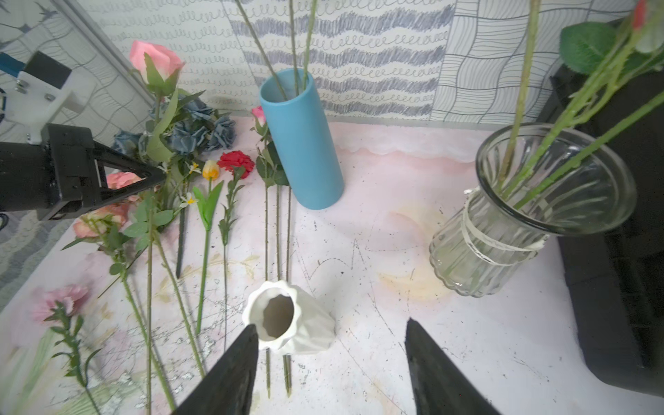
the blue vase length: 21.4 cm
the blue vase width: 7.8 cm
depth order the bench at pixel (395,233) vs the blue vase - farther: the bench
